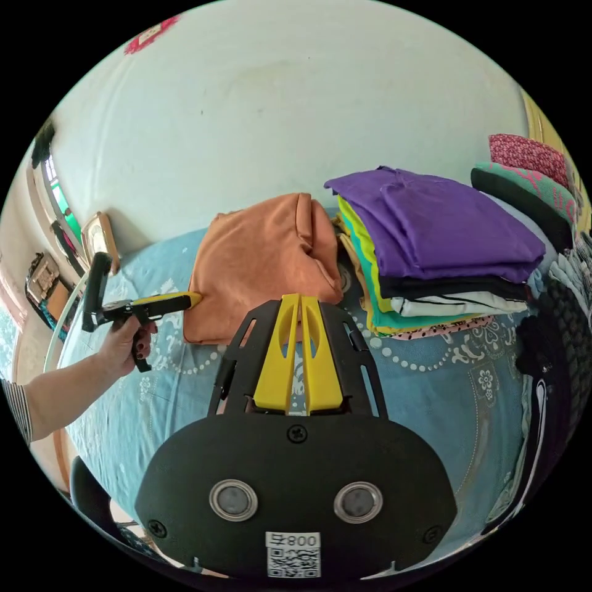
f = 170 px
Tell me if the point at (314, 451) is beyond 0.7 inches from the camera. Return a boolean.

true

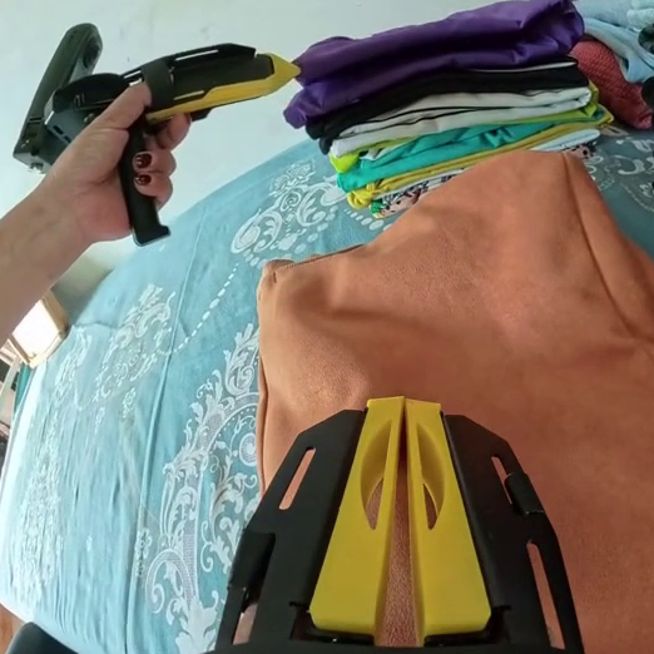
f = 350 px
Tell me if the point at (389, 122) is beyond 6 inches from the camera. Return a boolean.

true

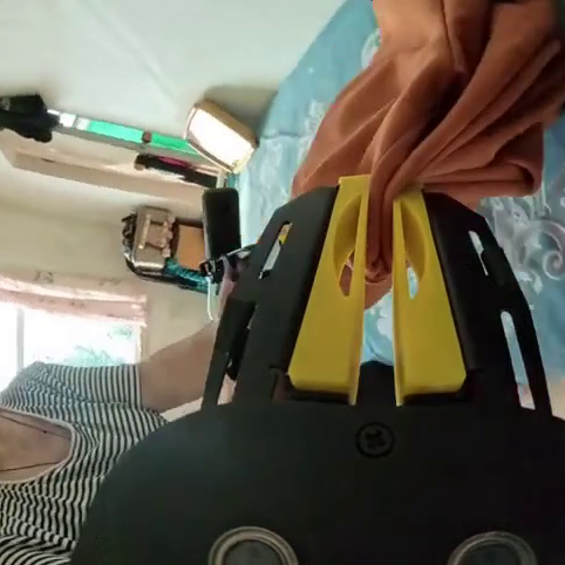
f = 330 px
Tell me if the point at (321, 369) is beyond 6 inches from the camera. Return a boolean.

false

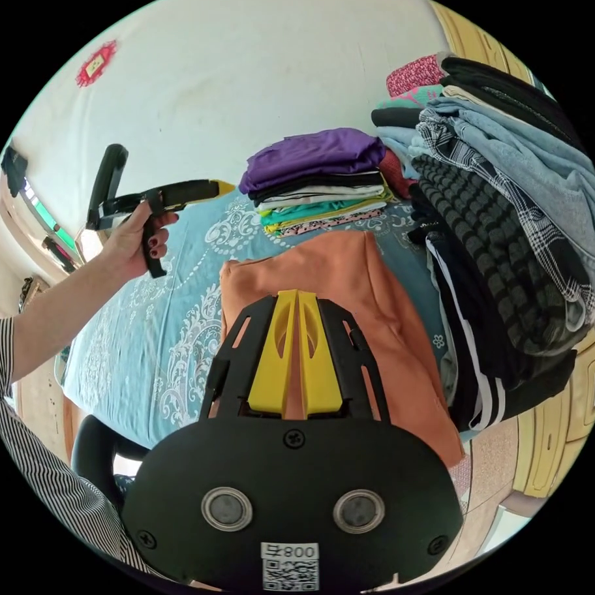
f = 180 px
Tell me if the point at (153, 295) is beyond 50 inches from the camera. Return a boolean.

false

